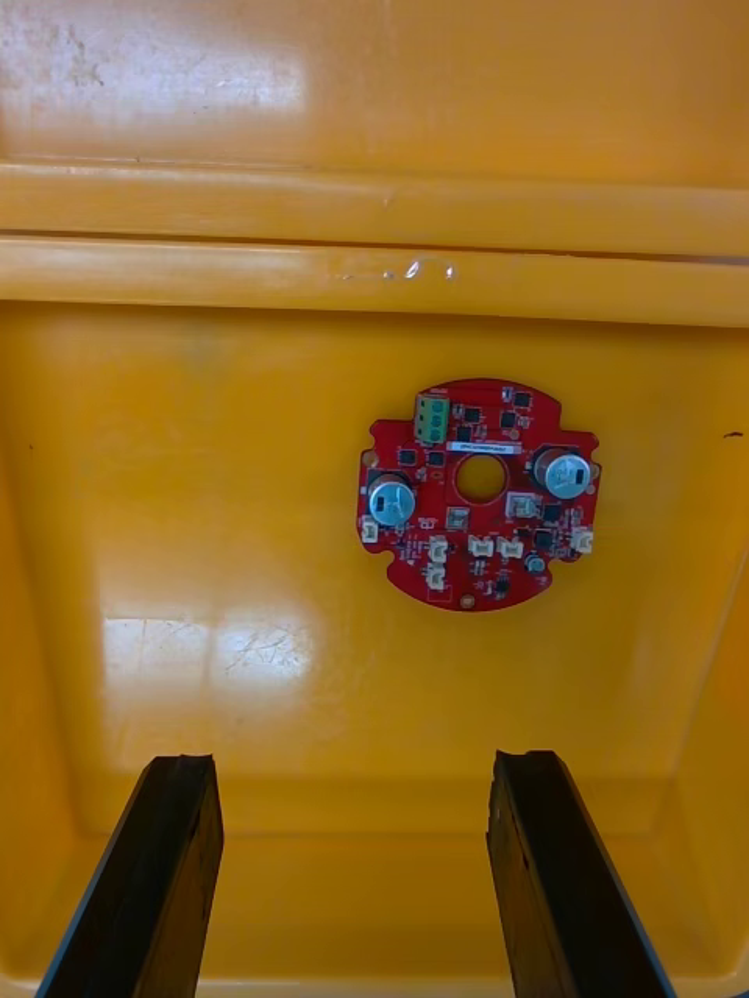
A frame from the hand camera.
Input: How far should the jaws open to grab the spare board located at (476, 493)? Report lengths in centimetres. Tell me briefly.
Output: About 9.1 cm across.
Input: How far from the camera would you say the spare board located at (476, 493) is? Report lengths in centimetres. Answer in a sentence.
Output: Its depth is about 23.5 cm.
